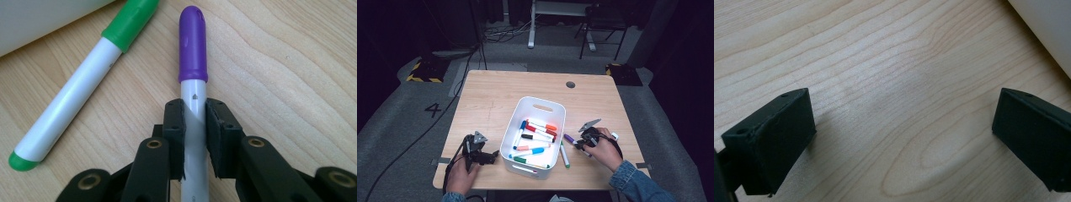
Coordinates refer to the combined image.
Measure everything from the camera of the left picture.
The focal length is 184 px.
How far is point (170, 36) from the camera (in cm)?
12.0
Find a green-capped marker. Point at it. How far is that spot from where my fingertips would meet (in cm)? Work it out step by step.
Where the fingertips would meet: pixel (192, 111), depth: about 11.2 cm
Green-capped marker: pixel (85, 80), depth: about 10.4 cm
Forward = object depth - fingertip depth = 10.4 - 11.2 = -0.8 cm
Right of the fingertips: about -6.2 cm
Down from the fingertips: about -1.8 cm
Straight-line distance = sqrt(forward^2 + right^2 + down^2) = sqrt((-0.8)^2 + (-6.2)^2 + (-1.8)^2) = 6.5 cm
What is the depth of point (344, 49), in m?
0.115
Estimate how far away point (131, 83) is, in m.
0.116
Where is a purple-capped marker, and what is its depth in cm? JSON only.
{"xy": [192, 50], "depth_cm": 8.6}
